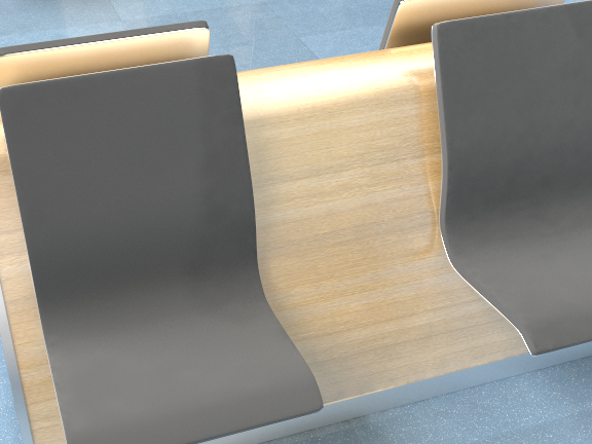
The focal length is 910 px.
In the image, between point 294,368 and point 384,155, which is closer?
point 294,368

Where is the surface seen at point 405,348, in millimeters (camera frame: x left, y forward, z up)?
(-271, 2280, -315)

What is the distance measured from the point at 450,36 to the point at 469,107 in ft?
0.55

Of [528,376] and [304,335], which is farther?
[528,376]

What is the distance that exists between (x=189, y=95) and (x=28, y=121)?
334 mm

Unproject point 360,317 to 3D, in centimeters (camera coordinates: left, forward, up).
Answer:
(-15, 222, -23)

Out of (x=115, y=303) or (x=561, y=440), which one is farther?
(x=561, y=440)

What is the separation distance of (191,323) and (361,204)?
1.62ft

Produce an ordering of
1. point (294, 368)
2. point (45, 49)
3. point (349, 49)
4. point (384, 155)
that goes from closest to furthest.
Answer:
point (294, 368), point (45, 49), point (384, 155), point (349, 49)

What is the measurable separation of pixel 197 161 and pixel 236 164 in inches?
3.4

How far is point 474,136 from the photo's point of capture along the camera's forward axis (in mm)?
2133

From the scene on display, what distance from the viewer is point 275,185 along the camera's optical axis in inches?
81.6

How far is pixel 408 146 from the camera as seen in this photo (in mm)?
2163

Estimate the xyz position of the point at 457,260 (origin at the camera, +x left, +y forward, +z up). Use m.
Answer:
(-0.38, 2.18, -0.09)

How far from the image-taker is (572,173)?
2271 mm

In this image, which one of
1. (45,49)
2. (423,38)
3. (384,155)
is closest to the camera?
(45,49)

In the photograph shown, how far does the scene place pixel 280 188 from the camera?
2.08 m

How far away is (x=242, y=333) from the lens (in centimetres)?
194

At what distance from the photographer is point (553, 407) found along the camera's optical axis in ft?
7.60

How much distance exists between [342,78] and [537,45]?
0.46 metres

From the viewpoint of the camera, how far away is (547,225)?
2.28m

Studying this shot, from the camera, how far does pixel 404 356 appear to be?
2284 mm

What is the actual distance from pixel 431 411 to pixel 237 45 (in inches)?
92.7
